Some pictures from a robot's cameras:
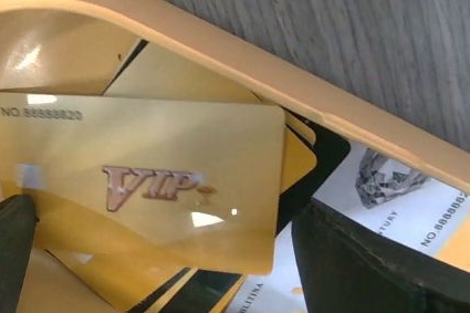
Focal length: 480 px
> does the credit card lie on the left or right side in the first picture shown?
left
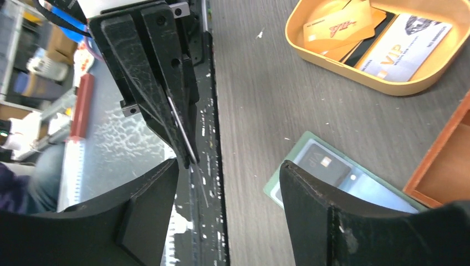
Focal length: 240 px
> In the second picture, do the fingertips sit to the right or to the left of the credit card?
left
